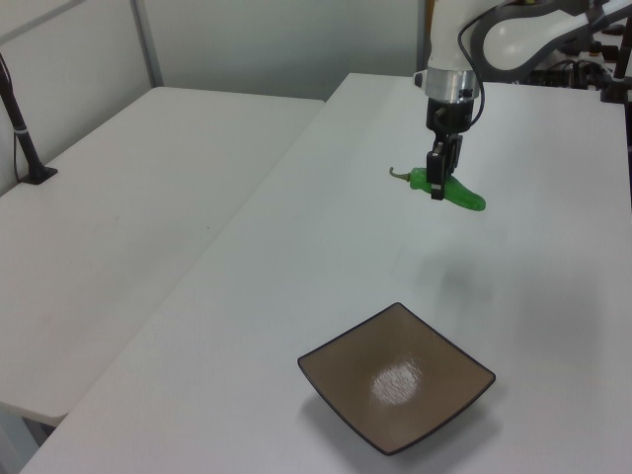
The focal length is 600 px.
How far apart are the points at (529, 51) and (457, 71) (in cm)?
14.3
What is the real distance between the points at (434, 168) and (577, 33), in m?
0.299
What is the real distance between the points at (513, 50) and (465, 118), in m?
0.181
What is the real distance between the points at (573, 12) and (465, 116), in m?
0.238
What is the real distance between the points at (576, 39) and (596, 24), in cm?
2.9
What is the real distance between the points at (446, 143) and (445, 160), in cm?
3.8
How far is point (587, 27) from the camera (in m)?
0.793
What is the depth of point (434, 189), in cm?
105.3
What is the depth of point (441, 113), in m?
0.985
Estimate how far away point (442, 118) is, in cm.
98.7
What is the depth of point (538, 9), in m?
0.804
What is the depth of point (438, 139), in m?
1.004
